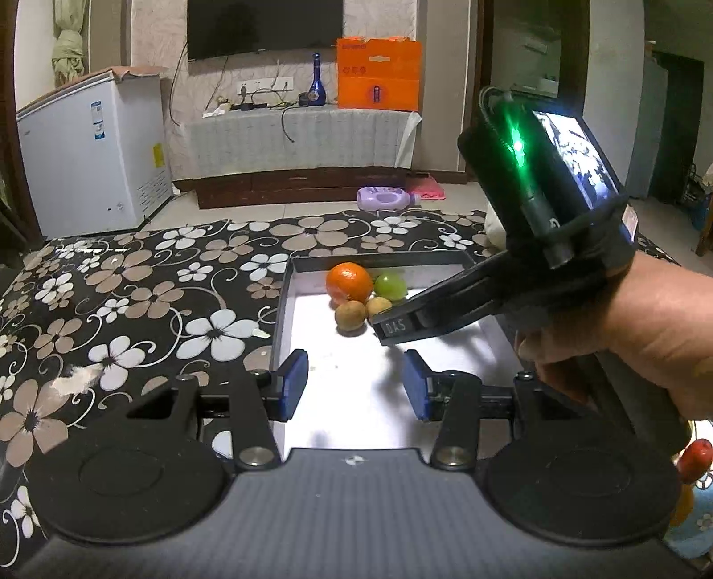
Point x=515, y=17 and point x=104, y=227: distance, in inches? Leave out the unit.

157.8

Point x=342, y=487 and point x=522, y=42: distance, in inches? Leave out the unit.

155.8

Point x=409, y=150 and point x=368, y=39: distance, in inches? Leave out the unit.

24.5

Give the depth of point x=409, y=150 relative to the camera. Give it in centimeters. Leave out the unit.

163.7

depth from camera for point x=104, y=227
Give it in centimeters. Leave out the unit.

143.7

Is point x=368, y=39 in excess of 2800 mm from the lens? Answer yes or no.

no

